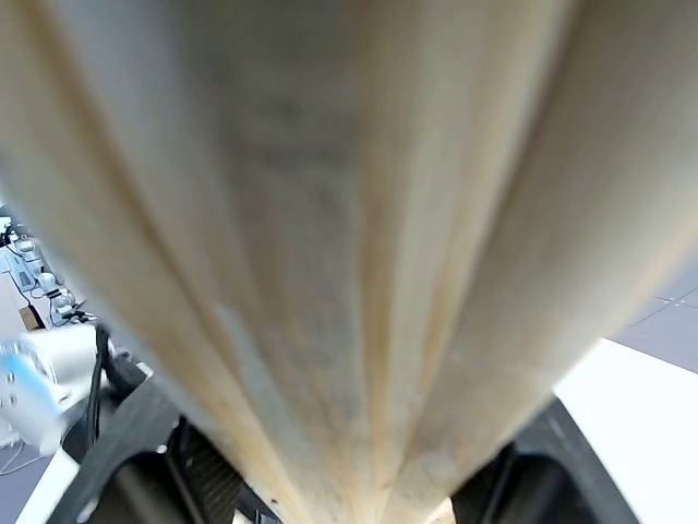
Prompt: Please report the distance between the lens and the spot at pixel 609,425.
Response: approximately 28.8 cm

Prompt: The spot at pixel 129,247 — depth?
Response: approximately 4.9 cm

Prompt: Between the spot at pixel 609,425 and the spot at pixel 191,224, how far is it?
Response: approximately 37.3 cm

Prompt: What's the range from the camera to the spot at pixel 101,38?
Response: approximately 4.8 cm

